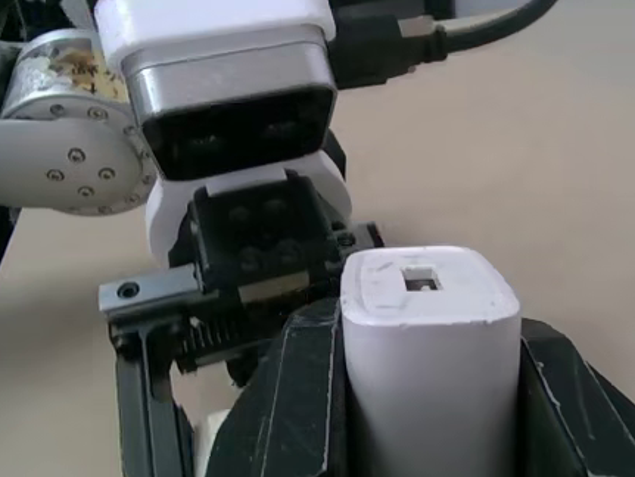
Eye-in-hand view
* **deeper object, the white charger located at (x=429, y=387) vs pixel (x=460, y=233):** Pixel (x=460, y=233)
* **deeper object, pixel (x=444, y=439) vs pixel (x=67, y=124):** Pixel (x=67, y=124)
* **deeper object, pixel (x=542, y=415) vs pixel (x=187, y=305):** Pixel (x=187, y=305)
